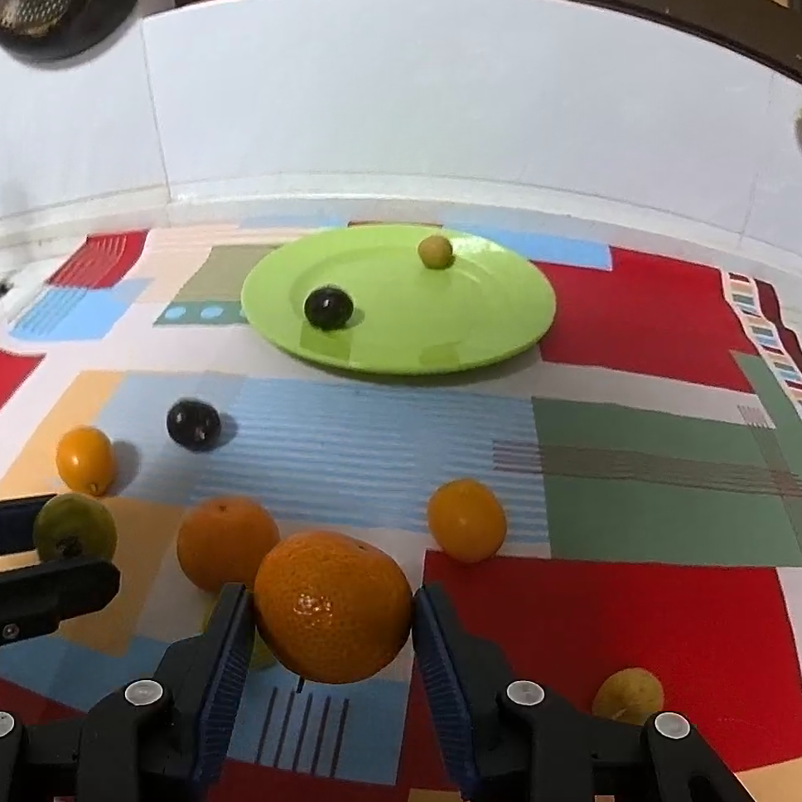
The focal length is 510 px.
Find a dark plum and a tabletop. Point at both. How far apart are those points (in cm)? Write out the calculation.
Dark plum: pixel (193, 426), depth ≈ 24.7 cm
Tabletop: pixel (698, 619), depth ≈ 17.3 cm
Offset in the image plane ≈ 24.4 cm
Depth offset = 24.7 − 17.3 = 7.4 cm
Total distance = √(offset in the image plane² + depth offset²) = √(24.4² + 7.4²) = 25.5 cm
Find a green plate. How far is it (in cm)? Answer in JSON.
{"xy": [491, 340], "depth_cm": 29.4}
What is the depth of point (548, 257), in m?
0.391
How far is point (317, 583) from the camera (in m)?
0.108
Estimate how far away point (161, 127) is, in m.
0.401
